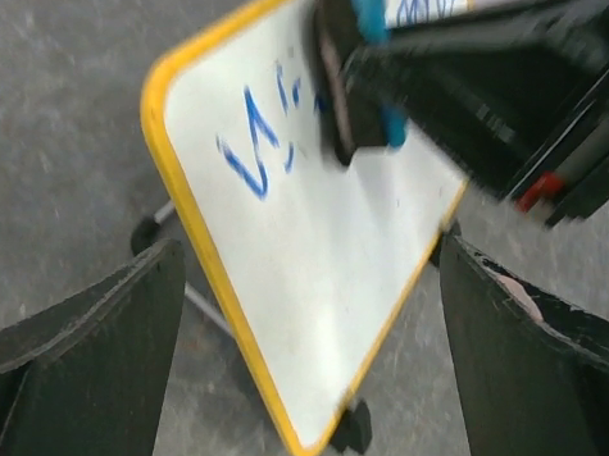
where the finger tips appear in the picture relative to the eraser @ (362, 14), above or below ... Below
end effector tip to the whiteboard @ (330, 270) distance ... 0.12 meters
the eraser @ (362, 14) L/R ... Right
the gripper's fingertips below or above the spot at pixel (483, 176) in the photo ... Below
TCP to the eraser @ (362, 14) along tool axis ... 0.10 meters
